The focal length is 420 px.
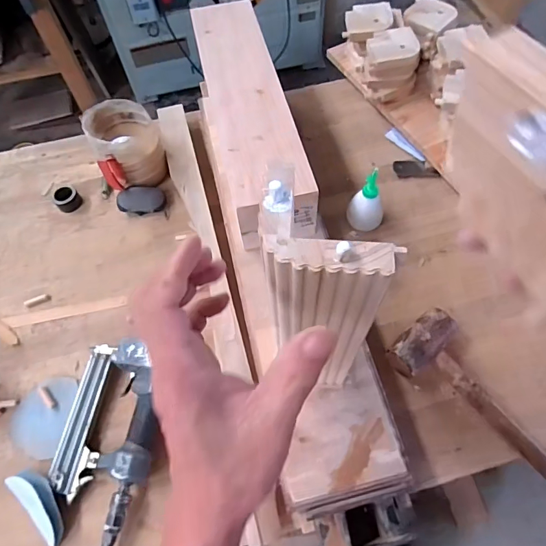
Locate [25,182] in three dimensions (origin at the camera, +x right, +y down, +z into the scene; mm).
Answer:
(-503, -184, 854)

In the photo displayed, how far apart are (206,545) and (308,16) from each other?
6.234ft

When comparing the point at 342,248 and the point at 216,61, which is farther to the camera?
the point at 216,61

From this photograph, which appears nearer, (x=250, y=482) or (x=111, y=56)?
(x=250, y=482)

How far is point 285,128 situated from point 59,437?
22.39 inches

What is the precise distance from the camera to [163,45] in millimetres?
1669

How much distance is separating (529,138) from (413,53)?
2.473 feet

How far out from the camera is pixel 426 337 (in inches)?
24.58

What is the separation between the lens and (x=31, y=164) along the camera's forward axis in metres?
0.873

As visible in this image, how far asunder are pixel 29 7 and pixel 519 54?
174.9 centimetres

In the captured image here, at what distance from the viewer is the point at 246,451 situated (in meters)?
0.218

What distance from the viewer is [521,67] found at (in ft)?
0.501

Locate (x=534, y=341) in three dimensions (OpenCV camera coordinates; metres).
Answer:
(0.417, 0.109, 0.679)

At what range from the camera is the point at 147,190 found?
79.3 centimetres

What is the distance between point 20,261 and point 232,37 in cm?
55.9

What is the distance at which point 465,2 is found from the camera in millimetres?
2071

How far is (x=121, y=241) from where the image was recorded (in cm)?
78.8

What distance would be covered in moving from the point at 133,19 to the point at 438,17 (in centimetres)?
121.7

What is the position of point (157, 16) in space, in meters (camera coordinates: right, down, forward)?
(-0.437, -0.968, 1.554)

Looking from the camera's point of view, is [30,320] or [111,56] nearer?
[30,320]

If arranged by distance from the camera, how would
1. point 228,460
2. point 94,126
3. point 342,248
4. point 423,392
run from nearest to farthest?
point 228,460, point 342,248, point 423,392, point 94,126

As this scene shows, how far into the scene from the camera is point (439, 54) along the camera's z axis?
80.7 centimetres

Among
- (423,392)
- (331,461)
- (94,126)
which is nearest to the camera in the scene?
(331,461)
